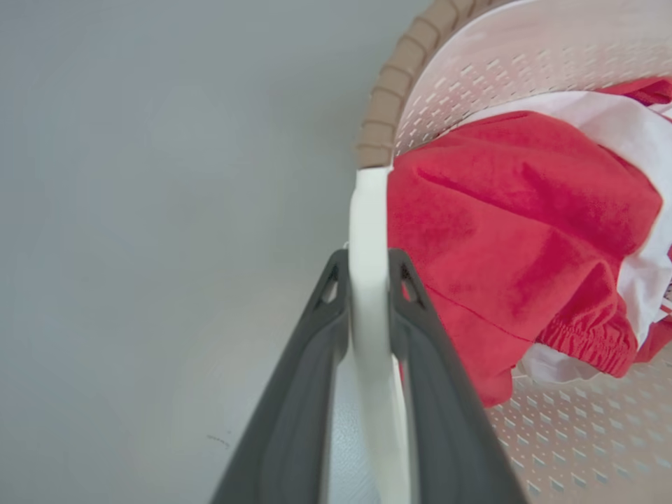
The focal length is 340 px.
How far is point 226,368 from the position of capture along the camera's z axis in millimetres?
250

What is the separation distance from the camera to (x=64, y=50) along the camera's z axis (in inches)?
8.58

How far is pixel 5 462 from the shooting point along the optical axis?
256mm

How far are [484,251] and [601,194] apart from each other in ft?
0.206

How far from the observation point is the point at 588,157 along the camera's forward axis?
0.501ft

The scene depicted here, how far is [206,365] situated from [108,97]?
19.1 centimetres

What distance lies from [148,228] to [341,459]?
0.710ft

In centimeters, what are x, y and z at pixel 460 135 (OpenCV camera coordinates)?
(6.3, -5.9, 16.6)

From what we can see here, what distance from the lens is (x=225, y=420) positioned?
0.255 meters

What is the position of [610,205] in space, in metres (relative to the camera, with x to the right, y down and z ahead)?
(0.131, -0.022, 0.151)

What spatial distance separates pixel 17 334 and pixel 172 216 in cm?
13.9

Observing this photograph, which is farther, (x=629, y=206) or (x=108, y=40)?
(x=108, y=40)

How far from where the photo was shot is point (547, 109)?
169 mm

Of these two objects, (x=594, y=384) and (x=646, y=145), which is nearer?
(x=646, y=145)

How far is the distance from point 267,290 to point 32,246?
0.525ft

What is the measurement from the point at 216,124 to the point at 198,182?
0.131 feet

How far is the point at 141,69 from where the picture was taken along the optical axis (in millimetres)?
221

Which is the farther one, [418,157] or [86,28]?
[86,28]

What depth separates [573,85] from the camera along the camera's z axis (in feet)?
0.528

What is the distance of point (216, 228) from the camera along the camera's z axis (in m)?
0.236

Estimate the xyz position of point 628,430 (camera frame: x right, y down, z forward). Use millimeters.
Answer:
(172, 106, 186)
